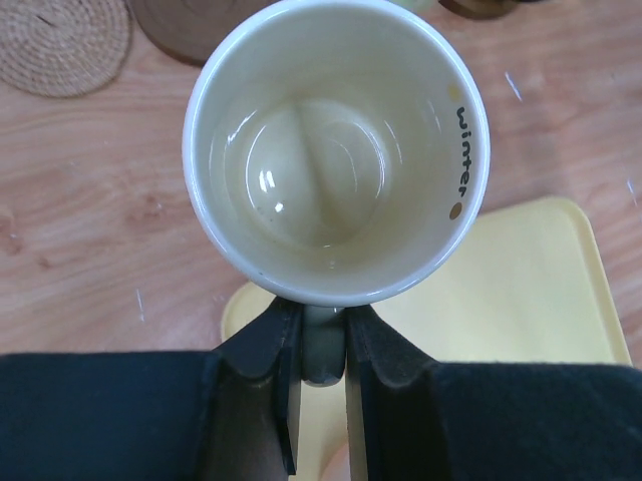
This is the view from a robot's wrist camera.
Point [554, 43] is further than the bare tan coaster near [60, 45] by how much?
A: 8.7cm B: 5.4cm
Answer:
A
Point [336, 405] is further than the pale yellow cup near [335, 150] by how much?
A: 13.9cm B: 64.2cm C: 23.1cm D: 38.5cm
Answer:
A
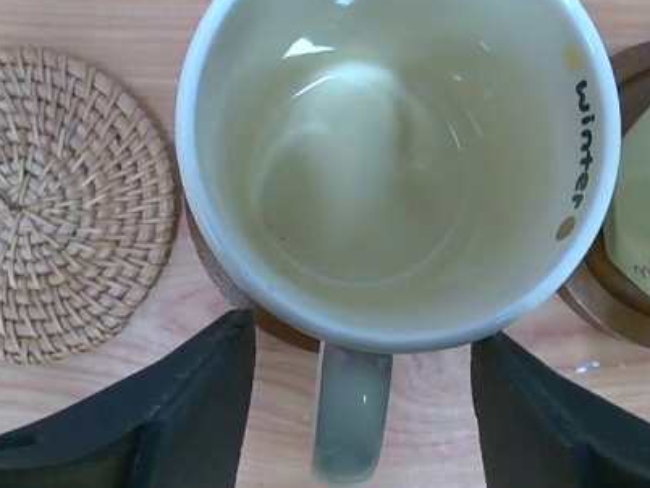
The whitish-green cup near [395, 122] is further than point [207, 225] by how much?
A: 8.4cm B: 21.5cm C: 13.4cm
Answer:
A
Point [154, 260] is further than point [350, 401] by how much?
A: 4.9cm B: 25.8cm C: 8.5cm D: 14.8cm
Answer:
C
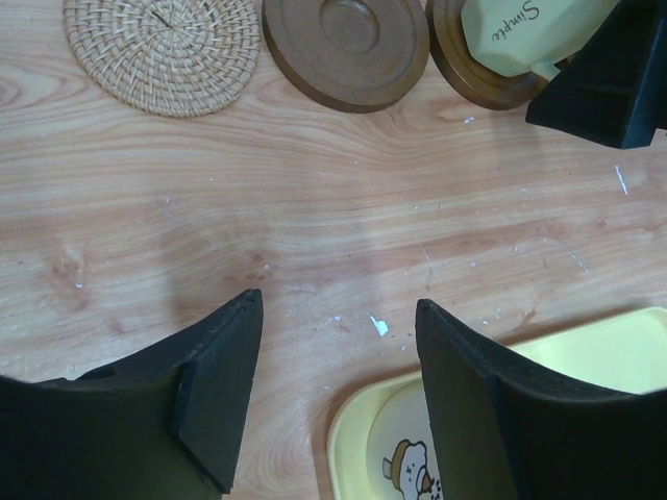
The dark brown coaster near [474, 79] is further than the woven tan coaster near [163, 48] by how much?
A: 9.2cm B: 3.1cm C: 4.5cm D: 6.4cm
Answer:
D
